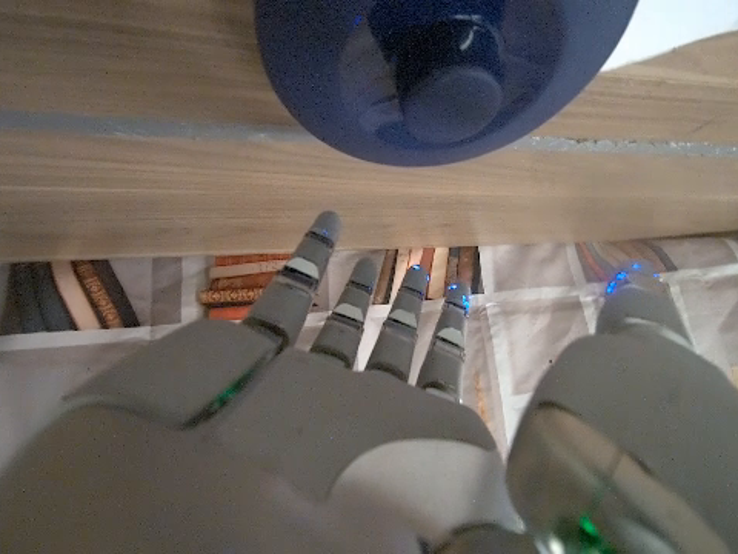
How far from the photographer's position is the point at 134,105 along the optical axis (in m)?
0.233

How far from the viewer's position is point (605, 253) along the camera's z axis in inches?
22.40

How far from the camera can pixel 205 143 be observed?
0.270 meters

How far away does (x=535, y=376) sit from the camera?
0.503 metres

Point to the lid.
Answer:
(446, 77)

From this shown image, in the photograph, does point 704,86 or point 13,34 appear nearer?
point 13,34

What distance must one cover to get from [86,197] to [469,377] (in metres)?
0.468

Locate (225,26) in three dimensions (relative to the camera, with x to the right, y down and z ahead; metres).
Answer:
(-0.070, -0.115, 0.186)

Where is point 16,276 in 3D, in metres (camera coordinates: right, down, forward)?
(-0.421, 0.001, 0.477)

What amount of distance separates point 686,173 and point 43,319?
0.782 meters

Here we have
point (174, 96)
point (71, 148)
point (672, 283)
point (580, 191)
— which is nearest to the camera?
point (174, 96)

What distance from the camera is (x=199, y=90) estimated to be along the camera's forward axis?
0.734ft

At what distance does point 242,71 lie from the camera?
0.694 ft

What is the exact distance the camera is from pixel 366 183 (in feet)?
1.106

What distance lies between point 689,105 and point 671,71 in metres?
0.058

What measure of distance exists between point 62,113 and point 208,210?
0.136 meters

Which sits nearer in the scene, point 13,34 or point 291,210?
point 13,34

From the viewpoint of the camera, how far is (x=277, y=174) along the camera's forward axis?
1.026 feet
